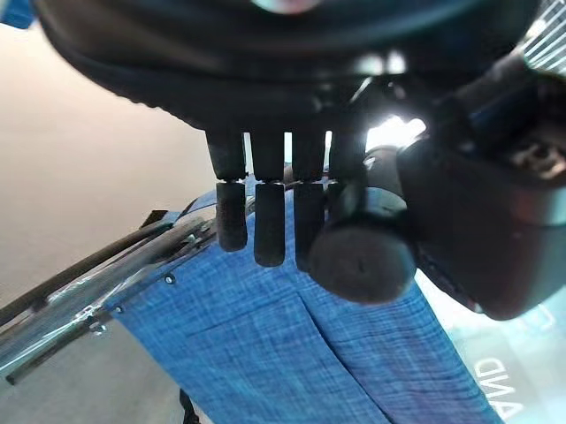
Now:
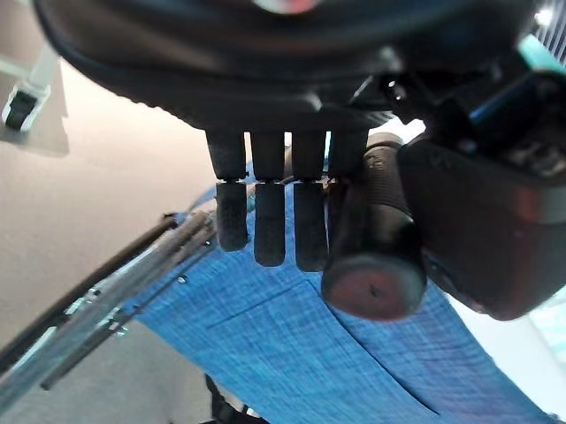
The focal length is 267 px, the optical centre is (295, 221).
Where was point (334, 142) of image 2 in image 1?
on the gripper
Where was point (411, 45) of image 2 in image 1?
on the gripper
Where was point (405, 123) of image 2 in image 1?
on the gripper
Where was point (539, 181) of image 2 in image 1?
on the gripper
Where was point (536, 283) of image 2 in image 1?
on the gripper
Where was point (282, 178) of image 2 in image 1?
on the gripper
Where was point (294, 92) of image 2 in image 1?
on the gripper
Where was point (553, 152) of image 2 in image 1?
on the gripper
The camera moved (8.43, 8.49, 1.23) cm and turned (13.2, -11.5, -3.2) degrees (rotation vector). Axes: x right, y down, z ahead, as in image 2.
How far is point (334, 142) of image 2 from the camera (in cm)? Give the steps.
Same point in image 1: it moves with the camera, so can't triangulate
Depth by eye ≈ 9.4 cm
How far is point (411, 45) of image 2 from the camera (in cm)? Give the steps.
Same point in image 1: it moves with the camera, so can't triangulate
Depth by eye ≈ 4.5 cm
